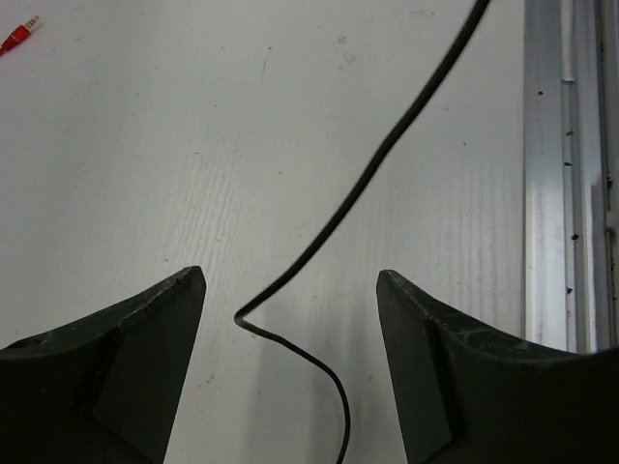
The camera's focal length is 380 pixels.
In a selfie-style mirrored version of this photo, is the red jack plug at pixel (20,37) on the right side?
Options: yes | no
yes
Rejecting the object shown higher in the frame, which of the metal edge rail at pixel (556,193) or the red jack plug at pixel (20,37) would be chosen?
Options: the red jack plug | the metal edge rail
the metal edge rail
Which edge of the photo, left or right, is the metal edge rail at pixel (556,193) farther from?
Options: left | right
left
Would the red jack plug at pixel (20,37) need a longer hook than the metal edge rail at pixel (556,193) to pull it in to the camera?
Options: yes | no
yes
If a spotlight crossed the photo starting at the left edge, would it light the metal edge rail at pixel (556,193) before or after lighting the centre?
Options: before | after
after
